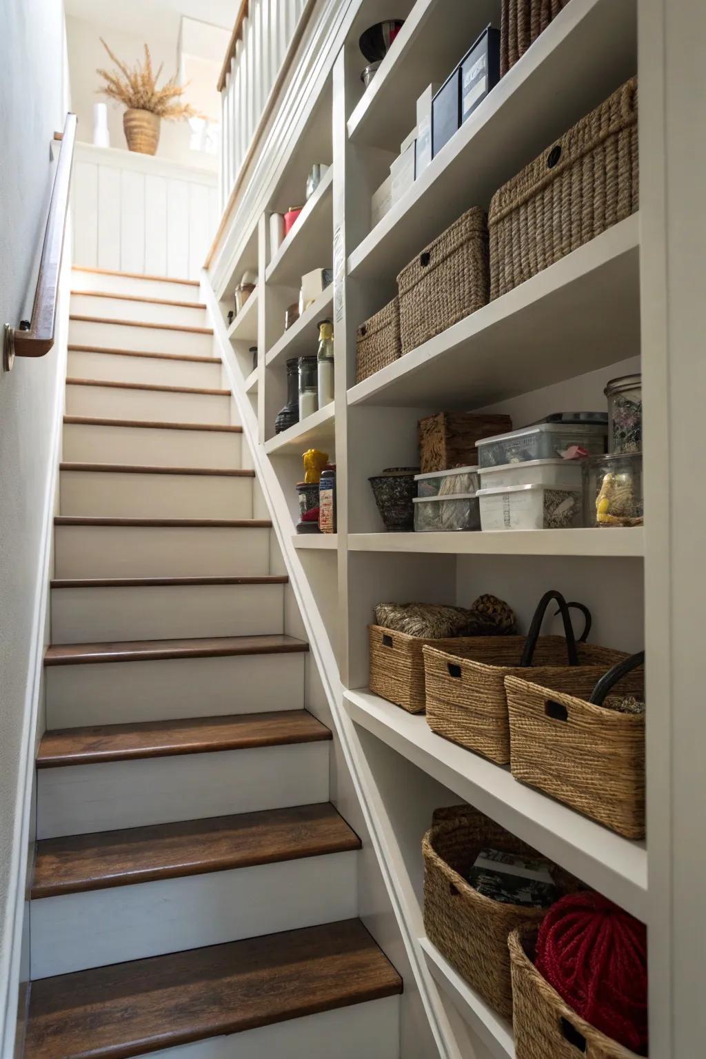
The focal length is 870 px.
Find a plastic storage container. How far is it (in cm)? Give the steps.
Location: (540, 442)
Opposite edges: (478, 452), (607, 433)
Size in the image = sqrt((607 - 478)^2 + (452 - 433)^2) = 130 px
Physical size: about 23.4 cm
Depth = focal length * physical size / size in the image = 870 * 23.4 / 130 = 156.6 cm
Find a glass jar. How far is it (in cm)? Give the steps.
Location: (624, 413)
Opposite edges: (624, 375), (624, 451)
Size in the image = 451 - 375 = 76 px
Physical size: about 12.7 cm
Depth = focal length * physical size / size in the image = 870 * 12.7 / 76 = 145.4 cm
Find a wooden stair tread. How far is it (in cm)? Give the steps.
Location: (187, 849)
Opposite edges: (35, 869), (349, 827)
Size in the image = sqrt((349 - 35)^2 + (869 - 827)^2) = 317 px
Physical size: about 82.4 cm
Depth = focal length * physical size / size in the image = 870 * 82.4 / 317 = 226.1 cm
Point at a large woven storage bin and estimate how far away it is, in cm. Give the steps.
Location: (567, 194)
Opposite edges: (490, 296), (636, 79)
Size in the image = sqrt((636 - 490)^2 + (296 - 79)^2) = 262 px
Physical size: about 43.7 cm
Depth = focal length * physical size / size in the image = 870 * 43.7 / 262 = 145.1 cm
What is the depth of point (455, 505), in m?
1.92
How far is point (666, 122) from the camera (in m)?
1.20
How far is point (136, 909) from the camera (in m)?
2.12
